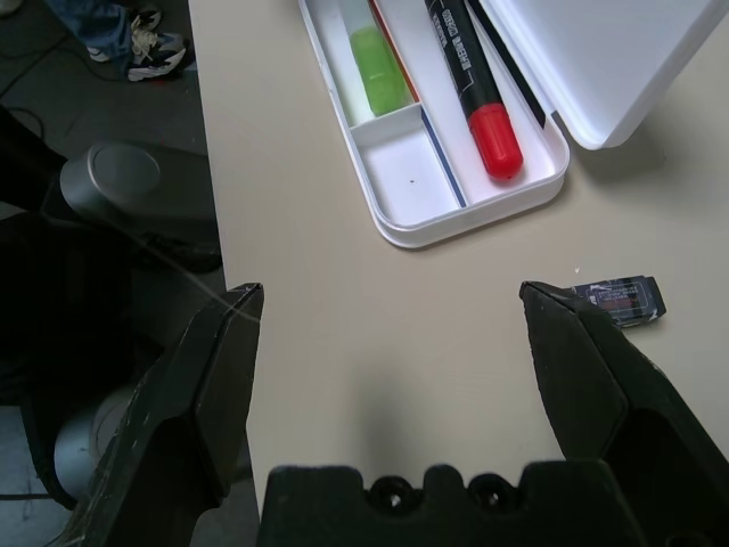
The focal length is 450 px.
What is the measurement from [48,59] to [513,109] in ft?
5.914

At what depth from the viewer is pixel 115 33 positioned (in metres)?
1.247

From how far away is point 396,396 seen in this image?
0.575 feet

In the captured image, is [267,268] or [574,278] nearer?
[574,278]

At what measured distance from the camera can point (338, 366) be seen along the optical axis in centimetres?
18.4

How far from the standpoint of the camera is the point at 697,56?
208 millimetres

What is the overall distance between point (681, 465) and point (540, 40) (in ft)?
0.625

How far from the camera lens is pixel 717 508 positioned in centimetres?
6.3

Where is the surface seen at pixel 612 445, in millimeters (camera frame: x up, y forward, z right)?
(-31, 80, 46)

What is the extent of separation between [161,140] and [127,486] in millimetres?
1352

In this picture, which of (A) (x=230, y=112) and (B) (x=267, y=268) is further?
(A) (x=230, y=112)

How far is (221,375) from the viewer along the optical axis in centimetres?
8.9

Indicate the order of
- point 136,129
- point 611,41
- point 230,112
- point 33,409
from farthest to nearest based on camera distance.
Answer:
point 136,129 → point 33,409 → point 230,112 → point 611,41

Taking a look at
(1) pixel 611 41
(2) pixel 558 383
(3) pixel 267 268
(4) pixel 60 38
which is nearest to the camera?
(2) pixel 558 383

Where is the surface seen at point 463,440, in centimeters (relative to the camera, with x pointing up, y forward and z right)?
(-6.2, 16.5, 3.9)

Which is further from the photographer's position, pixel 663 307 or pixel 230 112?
pixel 230 112

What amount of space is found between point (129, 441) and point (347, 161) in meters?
0.173

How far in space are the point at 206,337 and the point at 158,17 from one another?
5.279 feet

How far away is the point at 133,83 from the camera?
1359 millimetres

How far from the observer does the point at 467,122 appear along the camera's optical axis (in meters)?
0.210

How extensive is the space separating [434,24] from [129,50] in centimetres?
137.0

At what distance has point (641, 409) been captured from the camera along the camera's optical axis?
7.4 cm

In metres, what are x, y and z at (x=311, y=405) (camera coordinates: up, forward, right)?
(-0.053, 0.180, -0.018)
